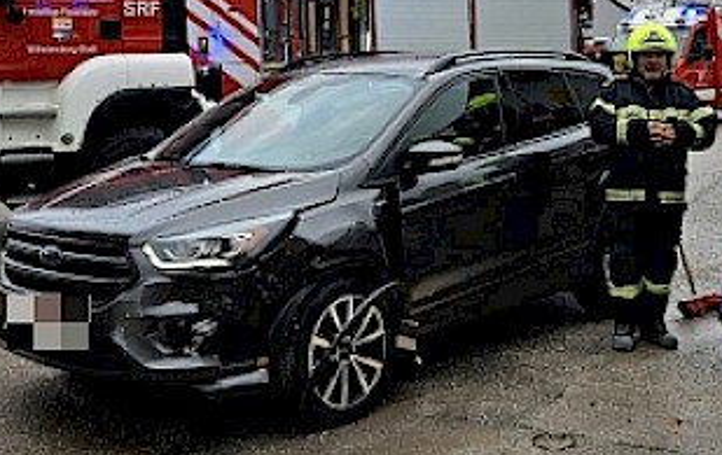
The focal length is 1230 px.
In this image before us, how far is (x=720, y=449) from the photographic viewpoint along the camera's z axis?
5028 mm

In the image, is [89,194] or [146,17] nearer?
[89,194]

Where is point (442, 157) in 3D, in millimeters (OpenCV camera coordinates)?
(375, -323, 5640)

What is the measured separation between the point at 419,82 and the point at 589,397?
1.73 metres

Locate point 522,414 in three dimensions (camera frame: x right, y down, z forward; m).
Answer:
(0.71, 0.82, 5.51)

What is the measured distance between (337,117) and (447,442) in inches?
69.7

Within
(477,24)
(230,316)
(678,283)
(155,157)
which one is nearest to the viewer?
(230,316)

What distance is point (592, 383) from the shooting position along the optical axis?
235 inches

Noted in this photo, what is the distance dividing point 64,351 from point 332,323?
1098 millimetres

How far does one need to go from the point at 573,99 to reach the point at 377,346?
93.0 inches

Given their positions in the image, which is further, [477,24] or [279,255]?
[477,24]

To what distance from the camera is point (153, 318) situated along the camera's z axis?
191 inches

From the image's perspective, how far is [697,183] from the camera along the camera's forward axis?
14.7m

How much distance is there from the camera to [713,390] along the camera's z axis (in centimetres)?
583

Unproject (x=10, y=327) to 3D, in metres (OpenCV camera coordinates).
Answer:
(-1.46, 0.41, 5.22)

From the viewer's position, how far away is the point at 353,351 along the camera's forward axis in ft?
17.5

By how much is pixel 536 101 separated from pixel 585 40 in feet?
26.1

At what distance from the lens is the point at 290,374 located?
16.7ft

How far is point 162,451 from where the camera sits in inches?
199

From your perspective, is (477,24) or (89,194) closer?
(89,194)

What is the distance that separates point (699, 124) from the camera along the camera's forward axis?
20.5ft

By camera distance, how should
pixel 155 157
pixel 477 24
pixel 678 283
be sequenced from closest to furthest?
pixel 155 157, pixel 678 283, pixel 477 24

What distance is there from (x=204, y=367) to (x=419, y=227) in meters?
1.34
